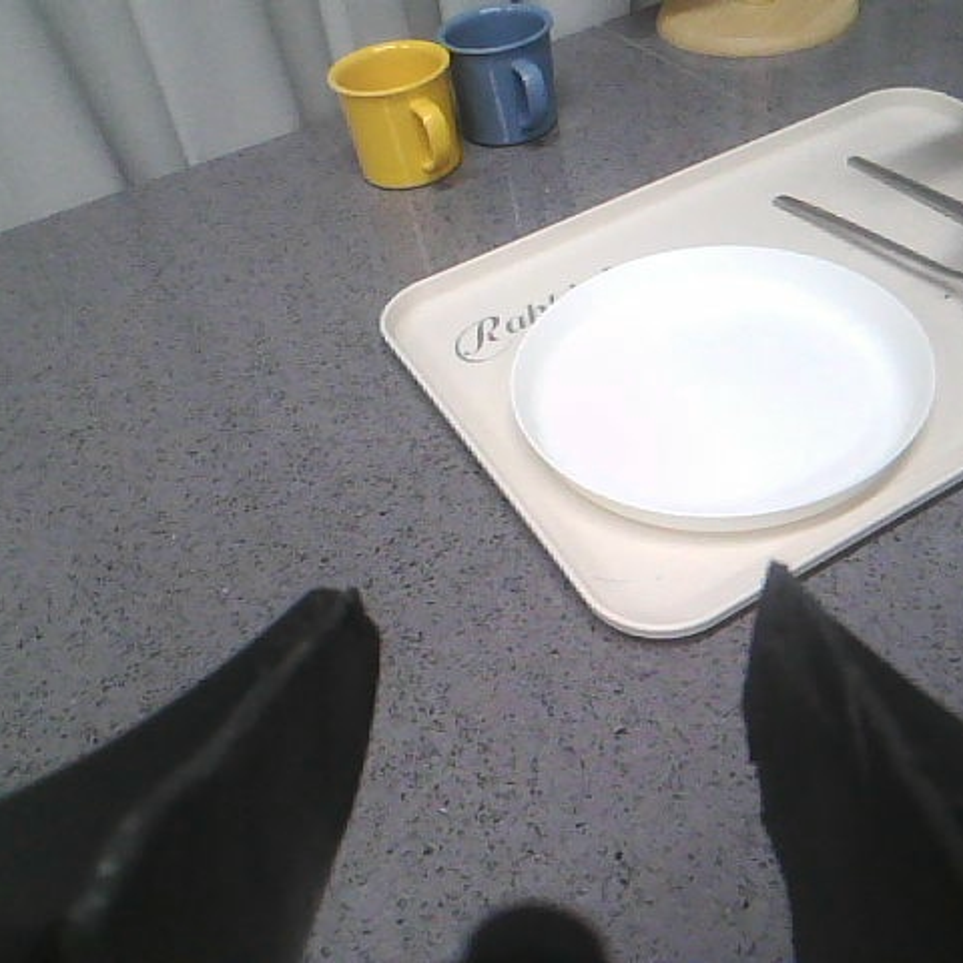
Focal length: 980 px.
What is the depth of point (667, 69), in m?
0.703
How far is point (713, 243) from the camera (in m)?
0.534
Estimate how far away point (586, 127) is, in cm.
65.5
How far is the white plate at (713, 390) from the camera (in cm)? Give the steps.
Real span ≈ 18.1 cm
Edges: (512, 389), (933, 389)
Span in pixels = 933 - 512 = 421 px
Depth = focal length * real span / span in pixels = 980 * 18.1 / 421 = 42.1 cm
